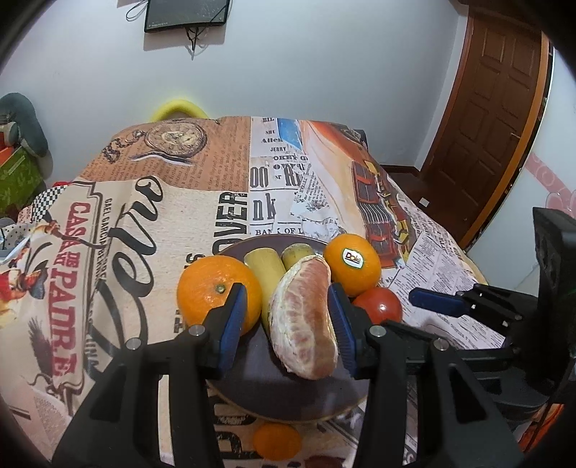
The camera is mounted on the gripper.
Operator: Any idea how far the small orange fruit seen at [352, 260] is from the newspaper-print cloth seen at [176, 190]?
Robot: The newspaper-print cloth seen at [176, 190] lies at a distance from the small orange fruit seen at [352, 260] of about 10 inches.
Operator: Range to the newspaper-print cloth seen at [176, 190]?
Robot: The camera is separated from the newspaper-print cloth seen at [176, 190] by 12 inches.
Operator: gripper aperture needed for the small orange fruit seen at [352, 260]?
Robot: The small orange fruit seen at [352, 260] is roughly 2 inches across.
